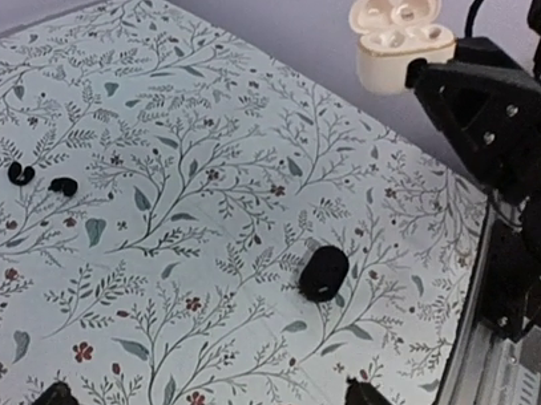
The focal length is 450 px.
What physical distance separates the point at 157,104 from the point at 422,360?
42.6 cm

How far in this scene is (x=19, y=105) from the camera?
0.466 m

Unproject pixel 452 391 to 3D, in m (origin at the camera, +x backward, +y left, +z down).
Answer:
(-0.407, -0.186, 0.188)

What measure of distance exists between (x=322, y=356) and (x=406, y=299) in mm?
129

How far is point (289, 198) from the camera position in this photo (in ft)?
1.673

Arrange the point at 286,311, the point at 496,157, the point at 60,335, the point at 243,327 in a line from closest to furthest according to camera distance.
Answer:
the point at 496,157, the point at 60,335, the point at 243,327, the point at 286,311

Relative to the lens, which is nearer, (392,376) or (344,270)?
(392,376)

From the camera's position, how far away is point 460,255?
0.546 meters

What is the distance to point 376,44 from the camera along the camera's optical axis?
208 millimetres

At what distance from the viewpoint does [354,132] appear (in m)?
0.648

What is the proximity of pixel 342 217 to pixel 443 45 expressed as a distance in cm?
32.7

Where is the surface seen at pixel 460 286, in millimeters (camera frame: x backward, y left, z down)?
(-509, -229, 101)

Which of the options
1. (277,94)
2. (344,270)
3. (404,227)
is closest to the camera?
(344,270)

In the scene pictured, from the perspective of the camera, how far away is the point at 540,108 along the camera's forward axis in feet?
0.721

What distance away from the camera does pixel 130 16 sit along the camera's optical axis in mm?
677

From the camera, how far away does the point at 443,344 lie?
1.453 feet

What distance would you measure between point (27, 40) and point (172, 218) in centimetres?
37.0

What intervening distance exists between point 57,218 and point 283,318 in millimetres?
228

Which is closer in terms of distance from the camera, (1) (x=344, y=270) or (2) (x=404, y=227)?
(1) (x=344, y=270)

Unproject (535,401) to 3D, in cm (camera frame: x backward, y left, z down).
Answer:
(-42.7, -30.6, 22.6)

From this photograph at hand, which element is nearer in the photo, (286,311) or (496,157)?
(496,157)

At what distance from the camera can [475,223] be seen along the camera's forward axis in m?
0.601

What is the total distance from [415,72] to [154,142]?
353 mm
